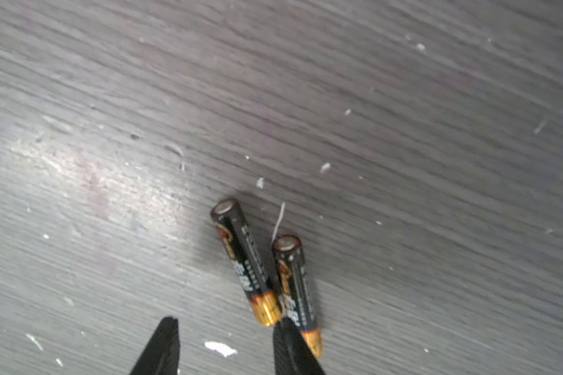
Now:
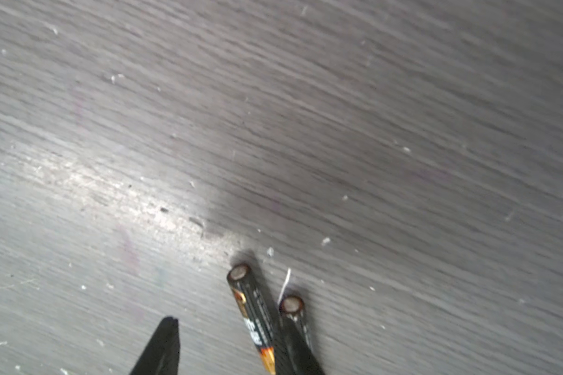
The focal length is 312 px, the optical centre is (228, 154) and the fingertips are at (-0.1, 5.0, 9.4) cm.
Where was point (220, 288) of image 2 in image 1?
[204, 230]
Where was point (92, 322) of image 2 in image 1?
[58, 278]
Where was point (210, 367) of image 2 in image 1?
[196, 325]
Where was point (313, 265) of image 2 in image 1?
[310, 197]
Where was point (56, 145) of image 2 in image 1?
[2, 60]
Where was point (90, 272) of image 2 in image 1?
[53, 217]
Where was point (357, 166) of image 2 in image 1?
[362, 72]
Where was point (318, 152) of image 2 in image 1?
[316, 55]
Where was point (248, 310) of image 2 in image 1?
[235, 248]
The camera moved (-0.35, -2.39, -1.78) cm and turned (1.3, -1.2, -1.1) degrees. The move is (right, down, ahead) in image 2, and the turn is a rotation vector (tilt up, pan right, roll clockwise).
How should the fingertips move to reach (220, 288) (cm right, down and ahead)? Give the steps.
Same point in image 1: (204, 230)
Lens distortion: small, but non-square pixels can throw off triangulation
Depth ~ 12.8 cm
Right of the camera ~ -0.3 cm
Down from the camera ~ 5.1 cm
Offset = (right, down, depth) - fingertips = (-0.3, 5.1, 12.8) - (-0.1, 5.0, 9.4) = (-0.2, 0.1, 3.4) cm
Is that point where the fingertips would close? no
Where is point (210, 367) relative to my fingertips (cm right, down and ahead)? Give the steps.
Same point in image 1: (196, 325)
Lens distortion: small, but non-square pixels can throw off triangulation
Depth ~ 14.0 cm
Right of the camera ~ -0.8 cm
Down from the camera ~ 9.0 cm
Offset = (right, down, depth) - fingertips = (-0.8, 9.0, 14.0) - (-0.1, 5.0, 9.4) = (-0.7, 4.0, 4.6) cm
Is that point where the fingertips would close? no
